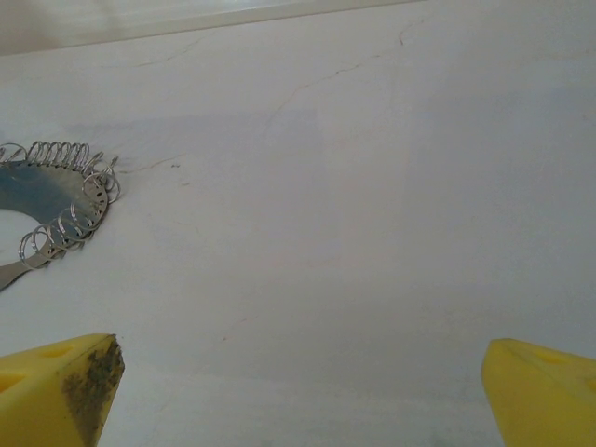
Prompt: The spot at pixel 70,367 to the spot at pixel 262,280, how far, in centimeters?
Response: approx. 12.3 cm

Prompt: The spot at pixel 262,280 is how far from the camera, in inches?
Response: approx. 7.7 in

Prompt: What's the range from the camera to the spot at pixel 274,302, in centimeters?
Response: approx. 18.6 cm

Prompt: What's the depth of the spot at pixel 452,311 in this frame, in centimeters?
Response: approx. 16.7 cm

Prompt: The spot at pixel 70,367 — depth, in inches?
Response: approx. 3.0 in

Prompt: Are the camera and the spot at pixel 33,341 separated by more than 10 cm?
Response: yep

